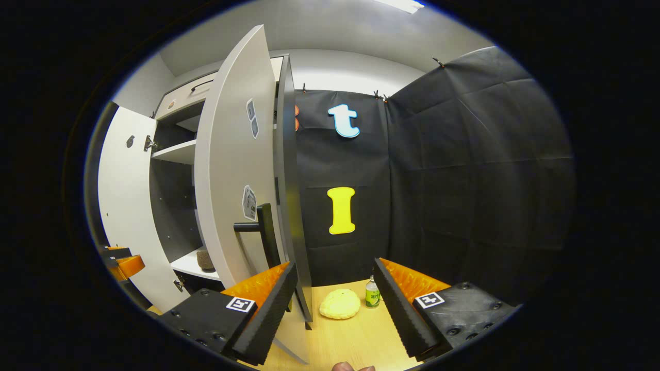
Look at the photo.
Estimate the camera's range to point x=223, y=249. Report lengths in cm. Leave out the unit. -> 10.1
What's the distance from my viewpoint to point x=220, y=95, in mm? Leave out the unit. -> 95
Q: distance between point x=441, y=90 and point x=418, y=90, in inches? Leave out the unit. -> 6.9
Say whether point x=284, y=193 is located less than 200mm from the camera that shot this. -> no
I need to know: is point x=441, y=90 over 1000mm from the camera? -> no
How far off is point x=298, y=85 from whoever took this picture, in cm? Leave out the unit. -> 95.4
